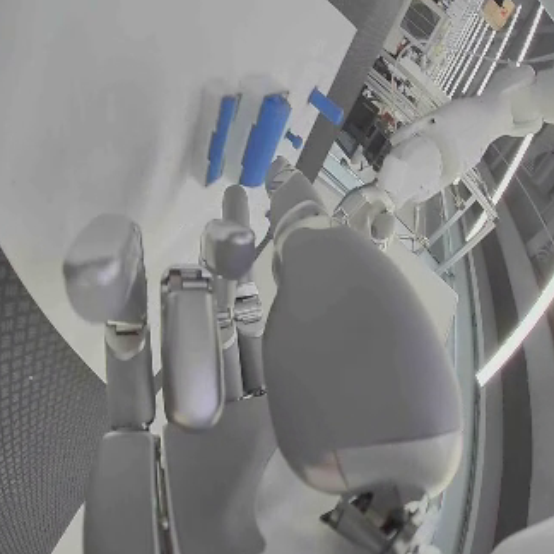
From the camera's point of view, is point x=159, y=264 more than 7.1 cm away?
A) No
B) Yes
B)
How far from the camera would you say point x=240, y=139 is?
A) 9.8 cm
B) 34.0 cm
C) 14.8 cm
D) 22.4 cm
C)
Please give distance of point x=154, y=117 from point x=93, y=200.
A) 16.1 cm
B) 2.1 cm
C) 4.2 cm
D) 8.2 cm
C)
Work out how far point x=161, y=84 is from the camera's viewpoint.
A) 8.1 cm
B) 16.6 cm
A)
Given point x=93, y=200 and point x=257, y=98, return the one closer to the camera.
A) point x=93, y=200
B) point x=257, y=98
A)
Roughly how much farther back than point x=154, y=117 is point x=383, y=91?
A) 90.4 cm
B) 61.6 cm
A)
